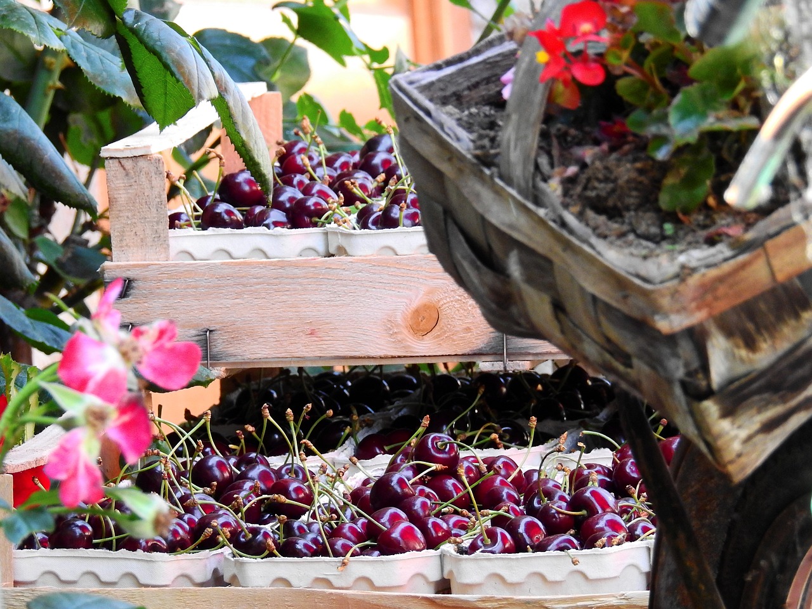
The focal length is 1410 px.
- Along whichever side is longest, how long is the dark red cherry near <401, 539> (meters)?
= 0.024
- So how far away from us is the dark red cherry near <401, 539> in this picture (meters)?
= 0.716
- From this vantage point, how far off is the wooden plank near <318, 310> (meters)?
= 0.799
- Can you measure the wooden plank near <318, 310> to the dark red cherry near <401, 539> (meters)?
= 0.150
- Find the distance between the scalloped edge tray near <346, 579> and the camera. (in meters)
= 0.702
